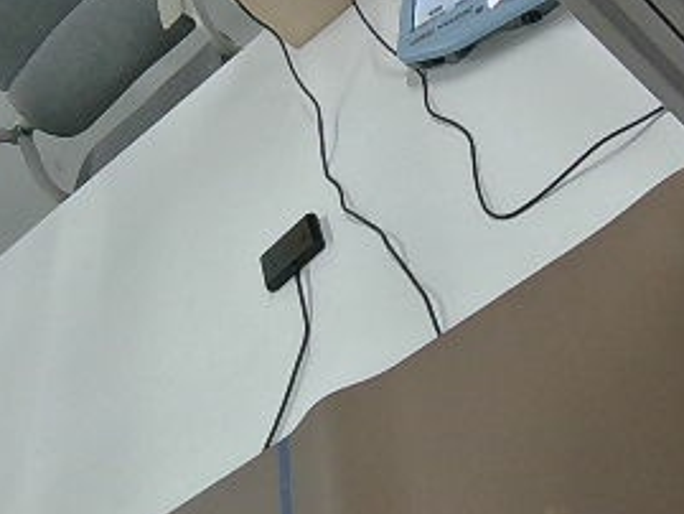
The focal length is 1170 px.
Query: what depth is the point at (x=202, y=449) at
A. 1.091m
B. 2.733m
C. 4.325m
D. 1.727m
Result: A.
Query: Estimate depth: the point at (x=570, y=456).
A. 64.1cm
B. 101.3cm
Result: A.
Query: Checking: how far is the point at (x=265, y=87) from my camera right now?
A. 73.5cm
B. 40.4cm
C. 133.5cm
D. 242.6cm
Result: C.
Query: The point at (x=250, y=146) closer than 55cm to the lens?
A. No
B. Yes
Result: A.
